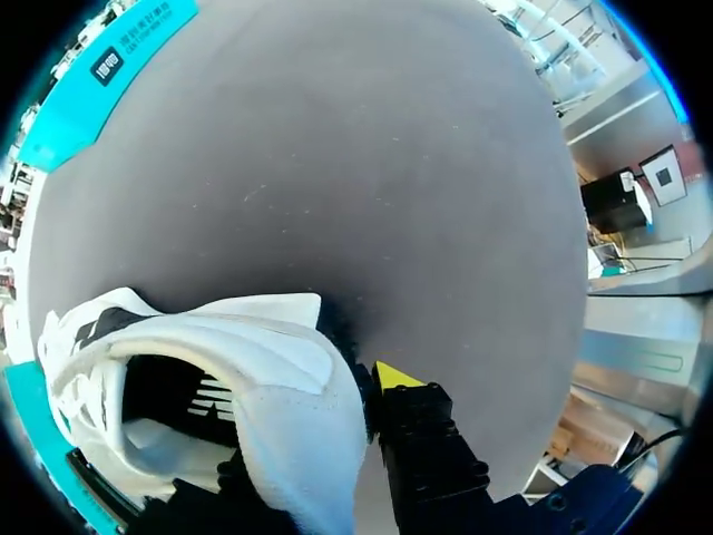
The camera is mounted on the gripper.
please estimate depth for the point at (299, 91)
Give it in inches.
Around 5.9 inches.
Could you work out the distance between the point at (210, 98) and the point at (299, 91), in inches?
They're about 3.6 inches apart.
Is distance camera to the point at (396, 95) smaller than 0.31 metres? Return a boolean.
true
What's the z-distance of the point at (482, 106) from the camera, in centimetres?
Somewhere near 16.4 centimetres.
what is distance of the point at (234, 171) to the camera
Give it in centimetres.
I'd estimate 14.2 centimetres.
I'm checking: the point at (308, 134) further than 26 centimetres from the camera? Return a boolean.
false
